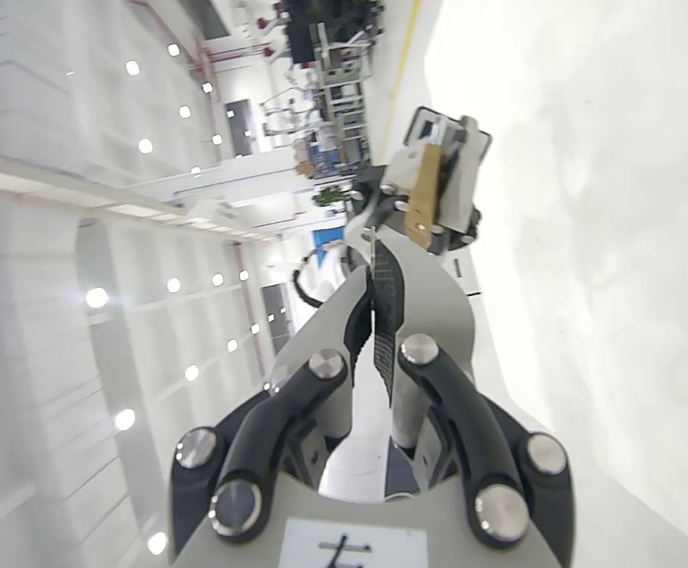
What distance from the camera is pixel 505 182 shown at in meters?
0.413

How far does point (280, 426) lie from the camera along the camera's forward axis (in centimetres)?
7.3

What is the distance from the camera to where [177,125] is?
519.9 centimetres

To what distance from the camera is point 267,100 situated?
582.3cm

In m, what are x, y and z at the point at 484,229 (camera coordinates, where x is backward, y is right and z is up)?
(-0.517, 0.208, 0.080)

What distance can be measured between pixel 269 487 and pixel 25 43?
4.447m

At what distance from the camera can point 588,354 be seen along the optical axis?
0.339 meters

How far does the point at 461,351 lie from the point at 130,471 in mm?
4556

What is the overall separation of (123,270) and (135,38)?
3178 mm

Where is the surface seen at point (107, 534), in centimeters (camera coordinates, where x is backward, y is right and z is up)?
(-318.6, -212.7, -225.9)

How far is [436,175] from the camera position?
0.163 m

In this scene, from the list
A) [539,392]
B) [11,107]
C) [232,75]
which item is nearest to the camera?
[539,392]

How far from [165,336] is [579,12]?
4.957 m

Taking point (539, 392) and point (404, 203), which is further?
point (539, 392)

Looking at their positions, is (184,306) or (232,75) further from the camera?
(232,75)

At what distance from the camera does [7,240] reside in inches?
107.72

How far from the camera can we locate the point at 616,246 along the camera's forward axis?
261 mm
